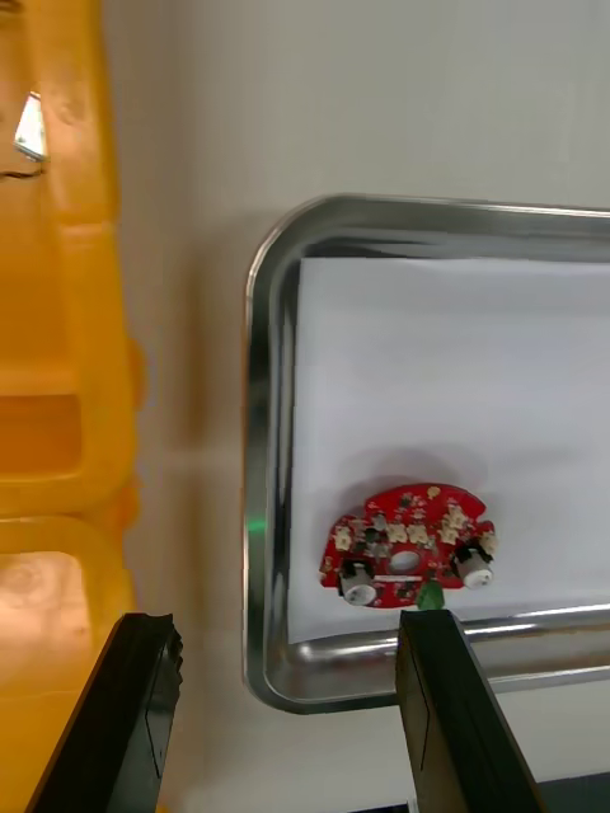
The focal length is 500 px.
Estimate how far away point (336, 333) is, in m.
0.225
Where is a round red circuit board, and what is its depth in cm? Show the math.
Location: (394, 546)
Endpoints: (320, 568), (491, 522)
Span in the image = sqrt((491 - 320)^2 + (568 - 522)^2) = 177 px
Real span ≈ 9.3 cm
Depth = focal length * real span / span in the image = 500 * 9.3 / 177 = 26.3 cm
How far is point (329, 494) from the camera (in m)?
0.254
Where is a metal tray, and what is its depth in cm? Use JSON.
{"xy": [543, 648], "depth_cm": 29.2}
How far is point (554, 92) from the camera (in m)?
0.207
